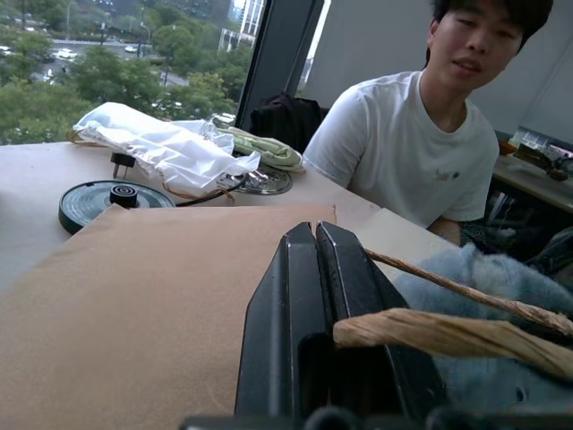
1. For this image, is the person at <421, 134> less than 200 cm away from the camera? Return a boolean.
true
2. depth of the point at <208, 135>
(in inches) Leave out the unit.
23.3
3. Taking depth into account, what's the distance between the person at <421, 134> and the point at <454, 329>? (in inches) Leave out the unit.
30.9
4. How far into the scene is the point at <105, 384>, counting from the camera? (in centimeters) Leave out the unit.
11.6
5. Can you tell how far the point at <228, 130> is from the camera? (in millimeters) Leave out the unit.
653
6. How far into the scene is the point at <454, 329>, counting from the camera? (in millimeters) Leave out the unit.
60
